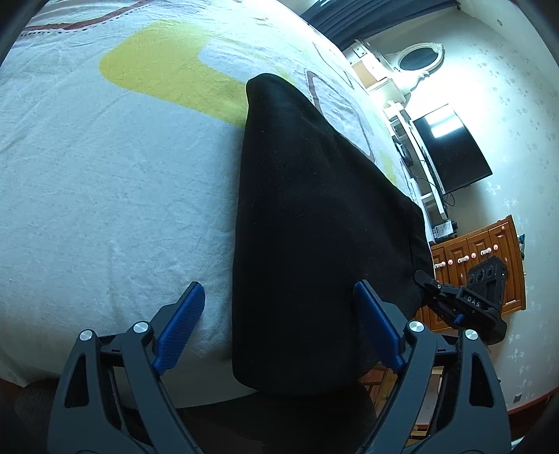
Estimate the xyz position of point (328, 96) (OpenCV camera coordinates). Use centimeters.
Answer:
(11.2, -29.4, 41.6)

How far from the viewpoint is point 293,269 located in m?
0.123

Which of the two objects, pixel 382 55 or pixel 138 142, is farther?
pixel 382 55

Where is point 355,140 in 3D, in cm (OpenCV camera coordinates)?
(16.0, -18.0, 40.9)

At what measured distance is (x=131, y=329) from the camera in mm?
62

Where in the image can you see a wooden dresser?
[489,251]

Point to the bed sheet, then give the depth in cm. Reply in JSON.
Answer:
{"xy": [105, 192], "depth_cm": 9.3}

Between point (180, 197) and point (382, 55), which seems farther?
point (382, 55)

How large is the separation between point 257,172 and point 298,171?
2.9 cm

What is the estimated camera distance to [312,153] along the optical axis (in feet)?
0.522

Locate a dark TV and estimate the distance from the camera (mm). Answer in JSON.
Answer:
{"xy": [451, 150], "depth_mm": 1360}

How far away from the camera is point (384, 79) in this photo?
68.03 inches

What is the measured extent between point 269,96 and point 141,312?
0.618 feet

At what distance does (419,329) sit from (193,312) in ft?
0.342

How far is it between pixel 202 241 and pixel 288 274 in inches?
2.28

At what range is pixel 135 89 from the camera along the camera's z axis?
0.385 feet

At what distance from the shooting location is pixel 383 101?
75.26 inches

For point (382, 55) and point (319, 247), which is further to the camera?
point (382, 55)

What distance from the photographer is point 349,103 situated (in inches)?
20.70

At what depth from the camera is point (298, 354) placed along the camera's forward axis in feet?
0.356
